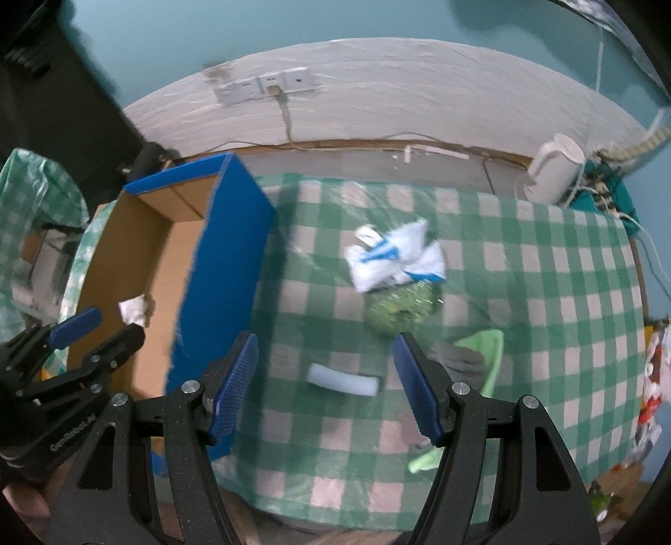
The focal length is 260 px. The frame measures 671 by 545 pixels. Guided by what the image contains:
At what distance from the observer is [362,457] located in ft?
0.69

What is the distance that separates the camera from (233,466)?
21.3 cm

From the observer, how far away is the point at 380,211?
0.30 meters

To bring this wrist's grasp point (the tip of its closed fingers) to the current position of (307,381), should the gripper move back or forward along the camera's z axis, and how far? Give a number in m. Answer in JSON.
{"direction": "forward", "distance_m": 0.114}

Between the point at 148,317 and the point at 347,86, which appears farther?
the point at 347,86

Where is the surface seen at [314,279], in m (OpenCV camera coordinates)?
(-0.011, 0.008, 0.282)

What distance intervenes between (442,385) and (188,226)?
1.316 ft

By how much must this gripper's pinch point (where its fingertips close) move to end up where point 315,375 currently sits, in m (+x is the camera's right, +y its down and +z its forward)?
(-0.010, 0.063, 0.106)

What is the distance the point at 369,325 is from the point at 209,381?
8.09 inches

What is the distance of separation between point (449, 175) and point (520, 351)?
2.240 ft

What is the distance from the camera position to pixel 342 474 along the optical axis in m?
0.20

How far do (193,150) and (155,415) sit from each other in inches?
46.88

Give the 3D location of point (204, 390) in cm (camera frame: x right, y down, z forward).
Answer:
(-4.0, 4.0, 7.4)

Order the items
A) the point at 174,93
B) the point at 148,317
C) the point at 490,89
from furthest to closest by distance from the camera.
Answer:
1. the point at 174,93
2. the point at 490,89
3. the point at 148,317

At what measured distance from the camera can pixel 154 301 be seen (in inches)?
12.90

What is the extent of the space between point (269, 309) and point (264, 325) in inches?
0.71

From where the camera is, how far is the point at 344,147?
33.51 inches

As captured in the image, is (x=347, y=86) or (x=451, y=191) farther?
(x=347, y=86)

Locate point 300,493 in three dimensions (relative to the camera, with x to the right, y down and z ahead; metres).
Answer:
(-0.025, 0.229, 0.194)

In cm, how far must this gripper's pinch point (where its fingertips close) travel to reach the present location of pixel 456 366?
12.8

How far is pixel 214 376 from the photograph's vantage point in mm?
81

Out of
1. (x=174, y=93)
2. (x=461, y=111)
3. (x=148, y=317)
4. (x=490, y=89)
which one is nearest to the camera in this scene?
(x=148, y=317)

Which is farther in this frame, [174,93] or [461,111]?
[174,93]

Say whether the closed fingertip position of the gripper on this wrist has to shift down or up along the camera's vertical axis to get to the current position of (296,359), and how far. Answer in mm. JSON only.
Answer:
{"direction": "down", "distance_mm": 53}

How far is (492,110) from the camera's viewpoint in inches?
21.77

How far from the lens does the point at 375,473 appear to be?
0.20m

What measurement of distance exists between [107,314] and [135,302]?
5.1 cm
